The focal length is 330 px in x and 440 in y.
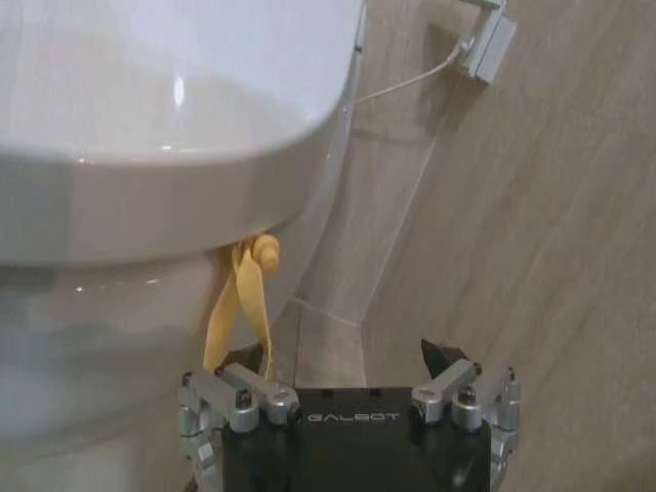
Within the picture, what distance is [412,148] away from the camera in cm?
80.5

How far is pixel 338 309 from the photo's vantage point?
3.067 ft

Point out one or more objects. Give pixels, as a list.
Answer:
- lid [174, 83]

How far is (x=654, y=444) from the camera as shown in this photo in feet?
0.834

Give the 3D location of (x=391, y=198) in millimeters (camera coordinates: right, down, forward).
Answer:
(153, -97, 842)

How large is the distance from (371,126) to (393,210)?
0.172 meters

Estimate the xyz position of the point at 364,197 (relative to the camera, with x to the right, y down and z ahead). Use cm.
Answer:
(8.5, -9.8, 83.6)

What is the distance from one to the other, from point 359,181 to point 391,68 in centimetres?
20.9

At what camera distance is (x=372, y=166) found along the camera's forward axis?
816 mm

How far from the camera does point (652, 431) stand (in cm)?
25.6

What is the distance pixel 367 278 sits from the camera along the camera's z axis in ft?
2.988

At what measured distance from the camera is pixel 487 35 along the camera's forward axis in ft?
1.976

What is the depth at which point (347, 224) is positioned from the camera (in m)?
0.854
